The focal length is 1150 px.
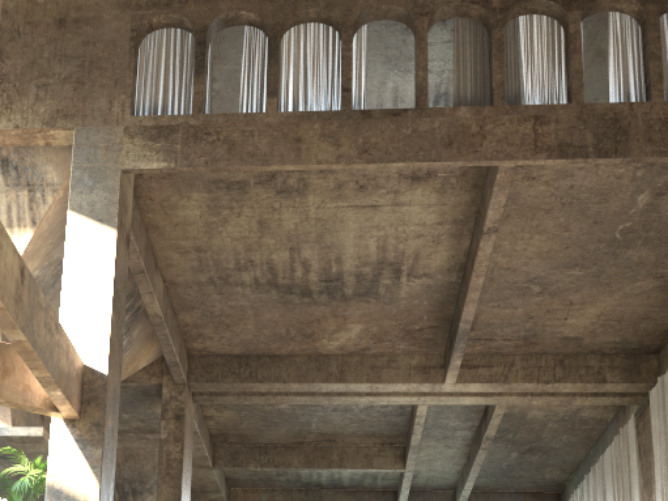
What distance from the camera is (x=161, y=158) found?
45.6ft

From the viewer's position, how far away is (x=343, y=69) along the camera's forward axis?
1439 cm

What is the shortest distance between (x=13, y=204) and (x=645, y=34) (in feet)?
25.5

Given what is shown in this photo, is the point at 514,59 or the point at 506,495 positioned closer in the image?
the point at 514,59

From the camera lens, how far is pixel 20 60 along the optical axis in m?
14.6

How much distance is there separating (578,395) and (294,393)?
5.02 meters

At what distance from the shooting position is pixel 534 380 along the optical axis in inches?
802

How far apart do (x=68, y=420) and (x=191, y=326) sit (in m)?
7.05

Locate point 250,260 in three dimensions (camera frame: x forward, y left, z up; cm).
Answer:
(1730, 123, -15)

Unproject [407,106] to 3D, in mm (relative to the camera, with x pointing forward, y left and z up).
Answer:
(21607, -1246, 2451)

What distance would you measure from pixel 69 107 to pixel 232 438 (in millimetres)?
12294

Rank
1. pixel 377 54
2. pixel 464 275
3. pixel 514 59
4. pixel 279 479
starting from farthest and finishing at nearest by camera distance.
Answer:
pixel 279 479 > pixel 377 54 > pixel 464 275 > pixel 514 59

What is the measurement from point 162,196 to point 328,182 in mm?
2213

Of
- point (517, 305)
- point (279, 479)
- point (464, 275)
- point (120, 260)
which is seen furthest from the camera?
point (279, 479)

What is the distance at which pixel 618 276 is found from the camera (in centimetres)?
1784

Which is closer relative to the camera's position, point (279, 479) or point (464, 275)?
point (464, 275)

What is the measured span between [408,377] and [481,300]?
2.51 m

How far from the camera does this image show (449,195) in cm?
1567

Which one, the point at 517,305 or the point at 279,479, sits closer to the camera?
the point at 517,305

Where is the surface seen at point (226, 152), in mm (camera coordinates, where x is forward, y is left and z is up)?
(13937, 1264, 1124)

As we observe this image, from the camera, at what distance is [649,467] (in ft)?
67.8

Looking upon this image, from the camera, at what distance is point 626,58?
48.5 ft

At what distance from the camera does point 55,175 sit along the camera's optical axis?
1453 cm
